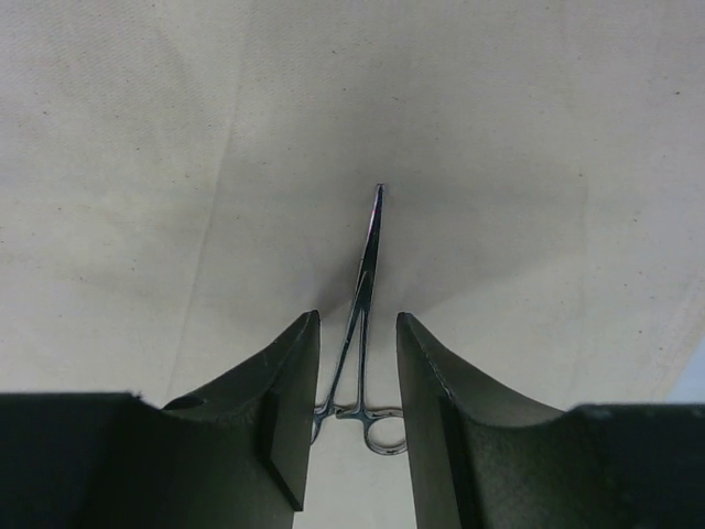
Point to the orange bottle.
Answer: Not in this picture
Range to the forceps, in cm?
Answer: 14.6 cm
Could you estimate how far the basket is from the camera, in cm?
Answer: Not in the image
